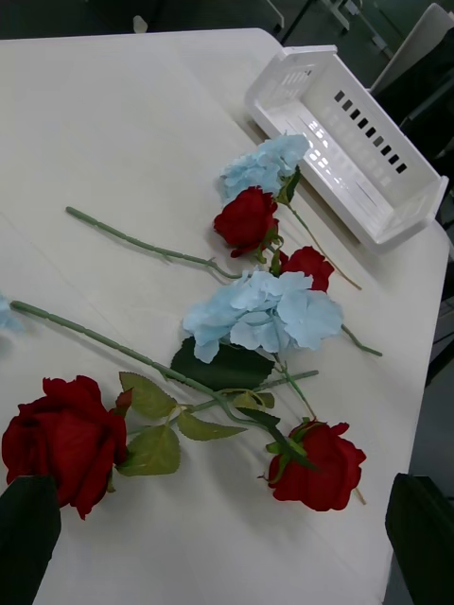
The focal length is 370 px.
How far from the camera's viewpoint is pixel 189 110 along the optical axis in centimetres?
57.2

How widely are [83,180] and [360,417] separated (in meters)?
0.432

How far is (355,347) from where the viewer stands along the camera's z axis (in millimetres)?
525

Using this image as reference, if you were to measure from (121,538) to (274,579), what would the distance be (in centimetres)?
14.4

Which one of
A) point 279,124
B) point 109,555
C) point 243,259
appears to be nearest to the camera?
point 109,555

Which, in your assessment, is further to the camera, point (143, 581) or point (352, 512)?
point (352, 512)

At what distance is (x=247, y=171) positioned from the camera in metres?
0.497

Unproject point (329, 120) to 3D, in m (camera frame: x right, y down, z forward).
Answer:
(0.224, -0.390, 0.787)

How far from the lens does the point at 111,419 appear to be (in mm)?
239

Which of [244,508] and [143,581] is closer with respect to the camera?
[143,581]

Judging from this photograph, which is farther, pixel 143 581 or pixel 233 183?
pixel 233 183

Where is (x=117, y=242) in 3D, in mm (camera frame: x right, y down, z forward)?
(-112, -63, 388)

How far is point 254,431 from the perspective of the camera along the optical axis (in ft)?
1.225

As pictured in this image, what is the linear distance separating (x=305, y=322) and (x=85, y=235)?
231 mm

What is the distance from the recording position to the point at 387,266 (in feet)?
2.254

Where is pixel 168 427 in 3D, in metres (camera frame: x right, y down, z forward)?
(-0.044, 0.099, 0.294)

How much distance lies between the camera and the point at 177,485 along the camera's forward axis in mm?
309

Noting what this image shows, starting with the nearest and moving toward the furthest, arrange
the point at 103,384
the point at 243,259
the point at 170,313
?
1. the point at 103,384
2. the point at 170,313
3. the point at 243,259

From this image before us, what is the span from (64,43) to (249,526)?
61.4 cm

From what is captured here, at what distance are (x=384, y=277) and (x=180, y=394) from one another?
1.556 feet

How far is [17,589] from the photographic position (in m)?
0.081

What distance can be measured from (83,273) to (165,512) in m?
0.221

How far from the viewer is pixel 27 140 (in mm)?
386
